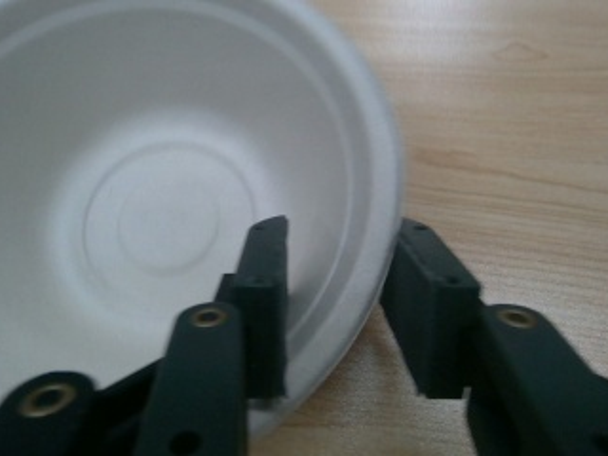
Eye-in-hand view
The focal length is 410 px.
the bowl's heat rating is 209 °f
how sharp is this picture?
a bit soft and grainy
Checking: how far is pixel <171, 213> from my camera right now in metres? Tell me briefly.
Roughly 0.141m.
Quick one: depth of pixel <462, 209> in metres? Tell me briefly.
Maybe 0.140m.
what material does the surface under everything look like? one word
wood
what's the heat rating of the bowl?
the bowl is rated to 209 °f.
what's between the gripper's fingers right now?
the rim of a white bowl
From where this photo was taken, how far away is the bowl located at <137, 208> in metres? Tell me briefly.
Looks like 0.143m.
Determine whether pixel <223, 82> or pixel <164, 322> is closer to the camera. Tell me briefly.
Pixel <164, 322>, I think.
